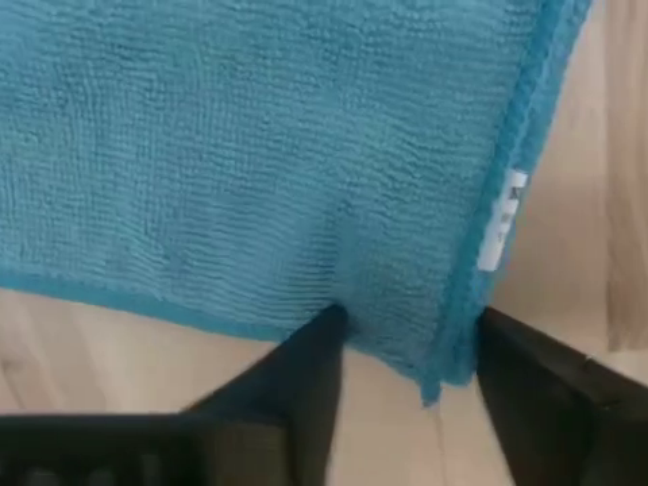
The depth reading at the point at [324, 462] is 3.1 in.
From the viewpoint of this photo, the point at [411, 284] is 3.6 in away.
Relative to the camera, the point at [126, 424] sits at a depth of 1.4 in.
